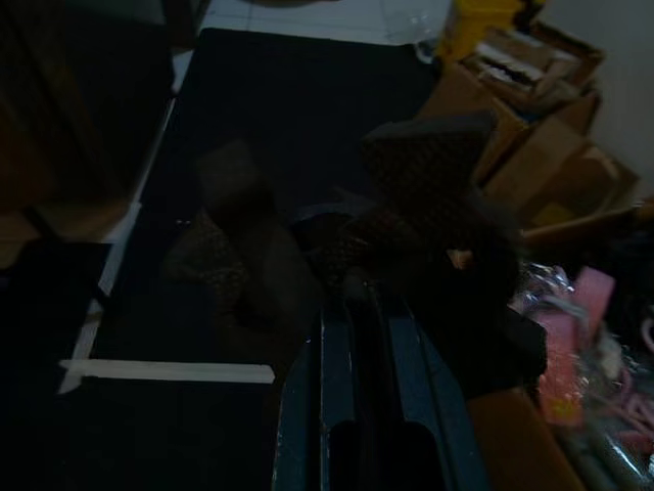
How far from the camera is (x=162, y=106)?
1120mm

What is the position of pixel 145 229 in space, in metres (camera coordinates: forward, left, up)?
(0.932, 0.413, 0.023)

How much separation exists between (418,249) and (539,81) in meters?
0.888

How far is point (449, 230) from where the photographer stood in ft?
0.347

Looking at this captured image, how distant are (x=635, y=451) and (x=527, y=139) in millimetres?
608

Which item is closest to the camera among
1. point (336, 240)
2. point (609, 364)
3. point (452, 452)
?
point (452, 452)

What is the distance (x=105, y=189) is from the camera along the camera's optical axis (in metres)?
0.903

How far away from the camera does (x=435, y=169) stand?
9.6 centimetres

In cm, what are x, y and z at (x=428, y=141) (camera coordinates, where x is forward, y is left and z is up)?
(9.2, -2.2, 2.2)

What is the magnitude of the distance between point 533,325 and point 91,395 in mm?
791

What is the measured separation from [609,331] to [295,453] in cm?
60.7

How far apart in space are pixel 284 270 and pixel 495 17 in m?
1.362

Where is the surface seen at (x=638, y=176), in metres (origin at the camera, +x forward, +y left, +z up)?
(0.844, -0.632, 0.129)

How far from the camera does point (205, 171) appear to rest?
5.50 inches

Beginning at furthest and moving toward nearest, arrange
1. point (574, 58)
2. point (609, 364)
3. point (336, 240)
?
1. point (574, 58)
2. point (609, 364)
3. point (336, 240)

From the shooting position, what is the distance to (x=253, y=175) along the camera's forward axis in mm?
129

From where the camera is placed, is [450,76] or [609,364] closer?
[609,364]

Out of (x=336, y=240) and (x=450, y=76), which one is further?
(x=450, y=76)

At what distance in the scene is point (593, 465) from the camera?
0.435m

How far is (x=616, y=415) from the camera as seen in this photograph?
452 mm

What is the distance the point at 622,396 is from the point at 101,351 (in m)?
0.812

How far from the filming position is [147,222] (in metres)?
0.943

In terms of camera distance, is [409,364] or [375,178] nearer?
[409,364]
